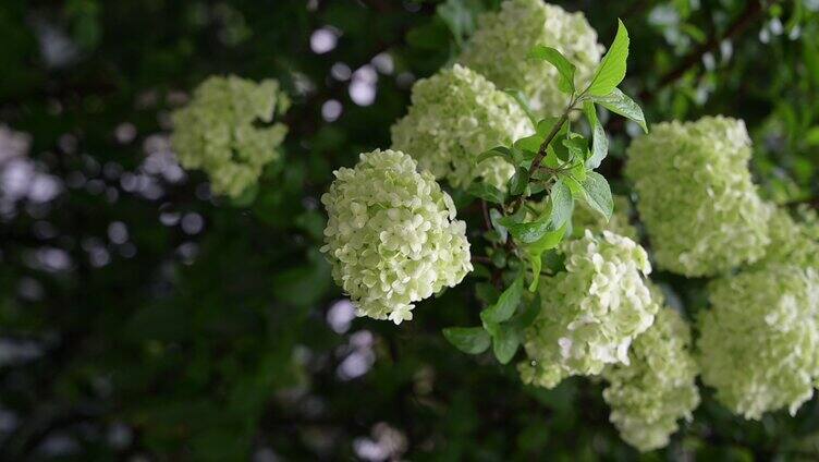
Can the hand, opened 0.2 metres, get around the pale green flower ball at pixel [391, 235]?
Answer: Yes.
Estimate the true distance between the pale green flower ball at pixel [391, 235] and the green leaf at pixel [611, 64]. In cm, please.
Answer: 19.7 centimetres.
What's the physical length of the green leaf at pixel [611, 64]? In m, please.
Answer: 0.052 metres.
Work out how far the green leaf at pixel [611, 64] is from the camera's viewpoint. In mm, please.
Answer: 899 millimetres.
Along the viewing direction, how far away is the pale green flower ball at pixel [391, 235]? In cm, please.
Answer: 90.6 centimetres.
